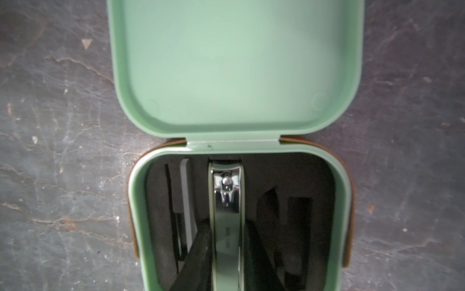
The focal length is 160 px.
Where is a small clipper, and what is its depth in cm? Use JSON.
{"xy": [225, 175], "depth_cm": 8.3}
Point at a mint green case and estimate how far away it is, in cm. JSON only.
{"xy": [233, 74], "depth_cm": 7.9}
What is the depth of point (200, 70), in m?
0.08
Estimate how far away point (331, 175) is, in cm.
8.5
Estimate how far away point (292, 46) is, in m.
0.08
